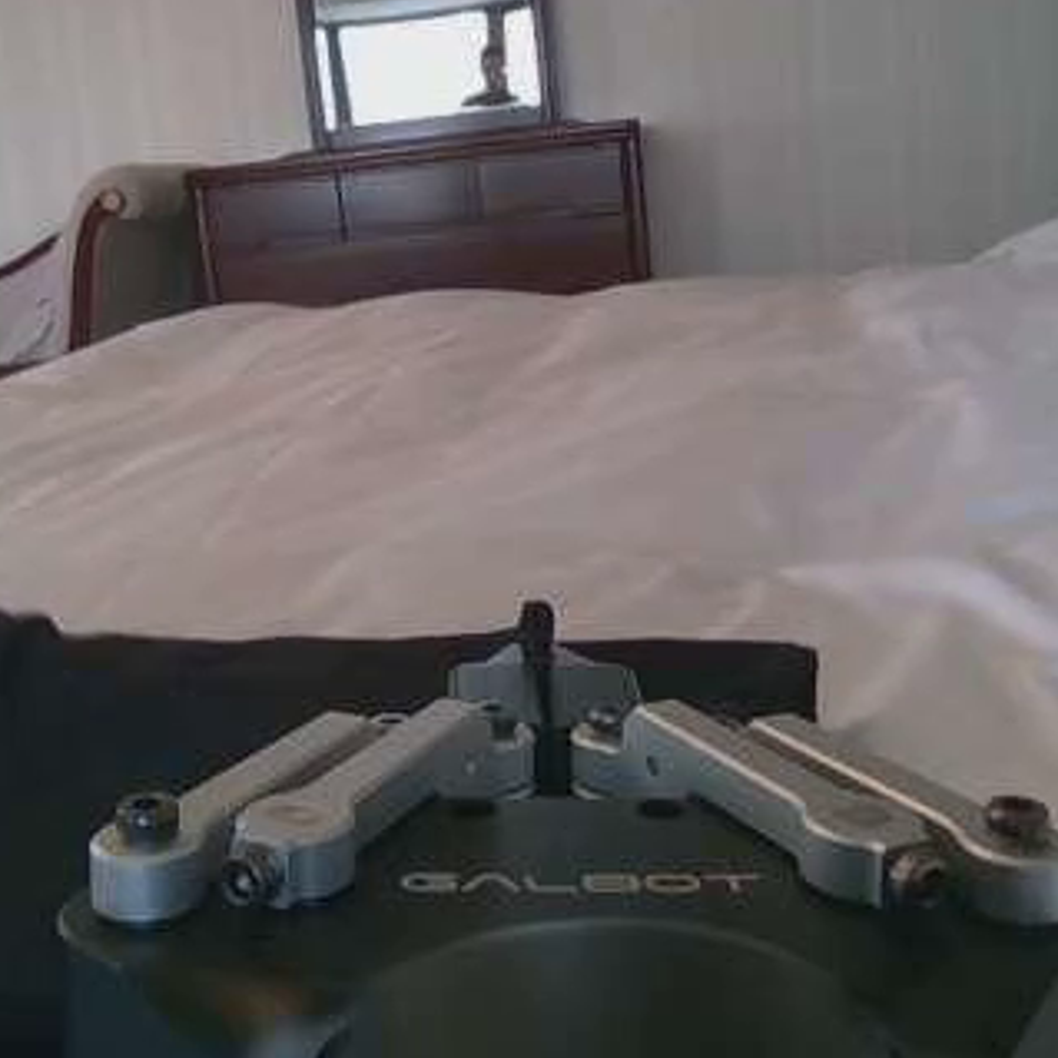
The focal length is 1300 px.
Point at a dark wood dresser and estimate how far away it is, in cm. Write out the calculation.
Pixel: (512, 210)
Opposite edges: (199, 251), (640, 199)
Apparent span = √((640 - 199)² + (251 - 199)²) = 444 px
Real span ≈ 114.3 cm
Distance from the camera = focal length × real span / apparent span = 1300 × 114.3 / 444 = 334.7 cm
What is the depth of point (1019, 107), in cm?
343.9
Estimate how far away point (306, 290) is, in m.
3.35
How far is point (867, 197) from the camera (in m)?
3.54
